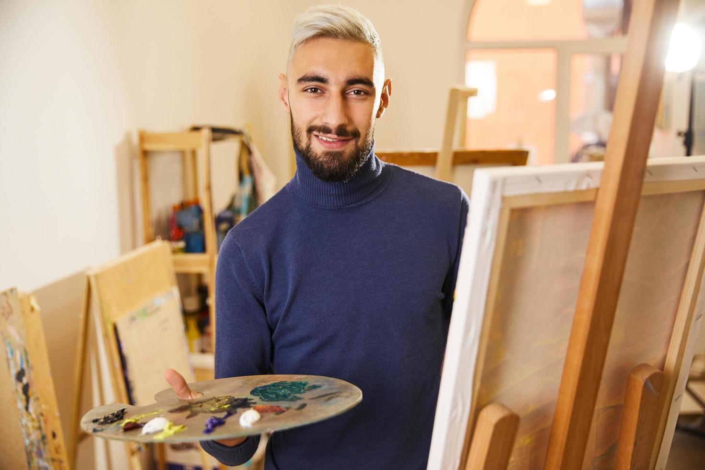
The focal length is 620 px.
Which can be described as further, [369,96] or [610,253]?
[369,96]

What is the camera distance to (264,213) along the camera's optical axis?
3.72 ft

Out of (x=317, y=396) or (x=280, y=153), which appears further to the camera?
(x=280, y=153)

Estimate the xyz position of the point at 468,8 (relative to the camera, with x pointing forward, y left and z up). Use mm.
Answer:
(4879, -917, 1791)

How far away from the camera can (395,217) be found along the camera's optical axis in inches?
44.5

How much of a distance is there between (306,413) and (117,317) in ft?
4.57

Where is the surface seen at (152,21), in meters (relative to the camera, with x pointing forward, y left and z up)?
(2.58, 0.84, 0.89)

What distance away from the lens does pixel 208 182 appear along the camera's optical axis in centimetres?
250

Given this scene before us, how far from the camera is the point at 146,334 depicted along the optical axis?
6.94 ft

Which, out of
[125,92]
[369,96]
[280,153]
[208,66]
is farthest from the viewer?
[280,153]

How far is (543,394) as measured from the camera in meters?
0.84

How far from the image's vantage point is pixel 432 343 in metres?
1.12

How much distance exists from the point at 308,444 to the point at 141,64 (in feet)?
6.26

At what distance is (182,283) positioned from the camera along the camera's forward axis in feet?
9.83

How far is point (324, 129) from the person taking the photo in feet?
3.53

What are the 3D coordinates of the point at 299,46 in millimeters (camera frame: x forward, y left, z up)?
(1076, 93, 329)

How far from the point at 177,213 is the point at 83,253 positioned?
0.60m

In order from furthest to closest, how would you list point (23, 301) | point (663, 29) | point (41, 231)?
point (41, 231)
point (23, 301)
point (663, 29)

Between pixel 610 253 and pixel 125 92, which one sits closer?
pixel 610 253

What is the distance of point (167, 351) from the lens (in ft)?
7.30

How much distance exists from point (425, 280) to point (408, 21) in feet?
13.9

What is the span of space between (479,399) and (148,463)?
2195 mm

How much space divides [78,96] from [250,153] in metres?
1.14
